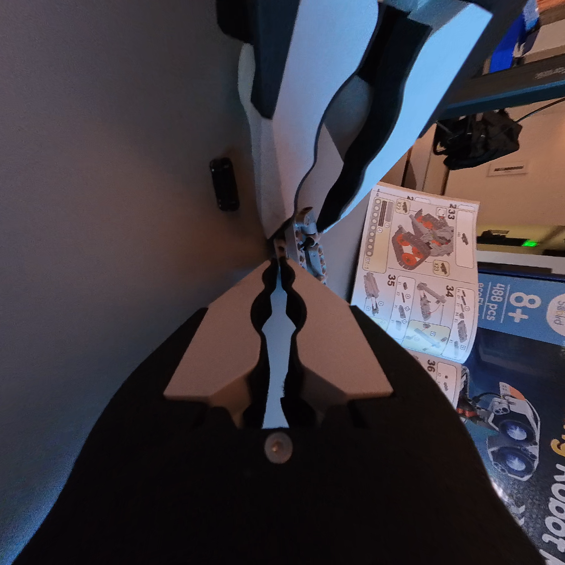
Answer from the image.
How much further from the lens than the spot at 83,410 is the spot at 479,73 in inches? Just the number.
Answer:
53.6
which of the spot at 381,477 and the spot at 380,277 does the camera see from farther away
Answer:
spot at 380,277
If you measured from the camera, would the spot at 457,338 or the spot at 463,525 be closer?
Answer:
spot at 463,525
